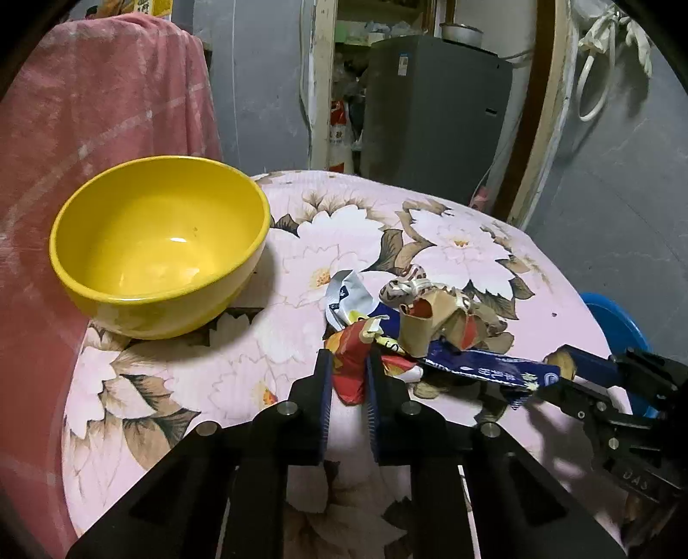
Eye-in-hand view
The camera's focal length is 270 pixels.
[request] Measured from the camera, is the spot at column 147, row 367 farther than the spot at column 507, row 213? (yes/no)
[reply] no
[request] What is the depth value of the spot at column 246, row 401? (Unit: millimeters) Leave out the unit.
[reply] 117
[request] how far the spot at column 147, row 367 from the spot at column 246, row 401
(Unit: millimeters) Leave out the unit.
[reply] 60
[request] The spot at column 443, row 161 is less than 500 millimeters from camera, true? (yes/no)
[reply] no
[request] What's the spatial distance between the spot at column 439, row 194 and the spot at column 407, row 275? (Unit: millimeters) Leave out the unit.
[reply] 1049
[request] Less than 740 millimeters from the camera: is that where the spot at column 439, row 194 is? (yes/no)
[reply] no
